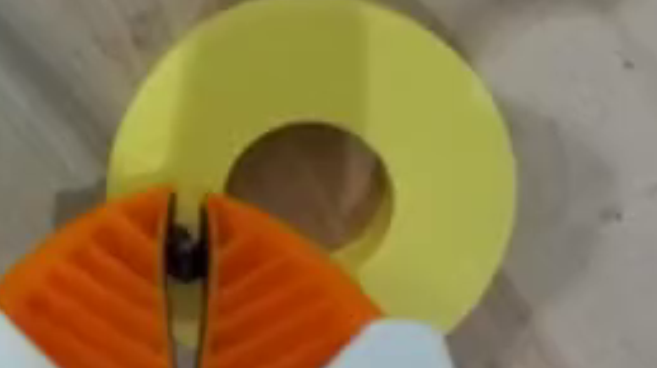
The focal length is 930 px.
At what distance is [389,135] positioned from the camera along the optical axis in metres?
0.209

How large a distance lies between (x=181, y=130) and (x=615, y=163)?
101mm

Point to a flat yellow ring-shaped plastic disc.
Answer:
(402, 128)

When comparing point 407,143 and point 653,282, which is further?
point 653,282

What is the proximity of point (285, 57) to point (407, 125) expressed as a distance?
3.1 centimetres

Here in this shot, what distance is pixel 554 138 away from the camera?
22.4 centimetres

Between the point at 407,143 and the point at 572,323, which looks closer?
the point at 407,143

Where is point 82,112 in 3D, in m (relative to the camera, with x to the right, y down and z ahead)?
(-0.057, -0.017, 0.211)

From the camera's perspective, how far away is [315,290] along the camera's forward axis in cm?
17.1

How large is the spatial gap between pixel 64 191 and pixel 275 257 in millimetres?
67

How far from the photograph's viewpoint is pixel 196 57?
200 mm

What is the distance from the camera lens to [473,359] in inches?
9.36

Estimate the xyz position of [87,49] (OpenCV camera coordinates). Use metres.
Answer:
(-0.055, -0.031, 0.207)

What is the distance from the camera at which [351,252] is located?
0.220 meters

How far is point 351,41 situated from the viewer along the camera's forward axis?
0.206m

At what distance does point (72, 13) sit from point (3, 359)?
9.2 centimetres

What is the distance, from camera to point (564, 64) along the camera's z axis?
0.220 meters

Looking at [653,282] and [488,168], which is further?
[653,282]
